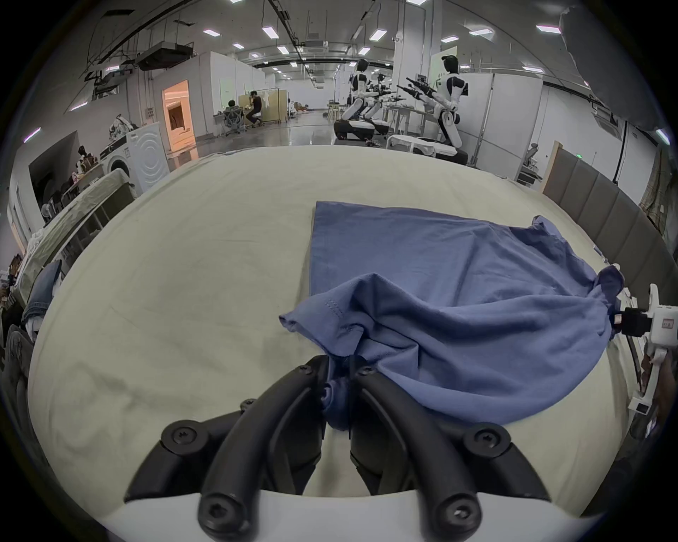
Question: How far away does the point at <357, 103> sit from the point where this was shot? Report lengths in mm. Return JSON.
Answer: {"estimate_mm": 2660}

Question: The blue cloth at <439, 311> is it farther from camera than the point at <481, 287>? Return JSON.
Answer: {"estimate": false}

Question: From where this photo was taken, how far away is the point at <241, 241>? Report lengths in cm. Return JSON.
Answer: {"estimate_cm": 24.0}

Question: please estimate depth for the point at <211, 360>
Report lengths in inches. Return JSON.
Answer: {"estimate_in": 5.2}

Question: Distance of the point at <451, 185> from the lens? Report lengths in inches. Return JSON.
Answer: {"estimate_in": 18.0}

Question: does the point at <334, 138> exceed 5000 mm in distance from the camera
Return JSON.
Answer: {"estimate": false}

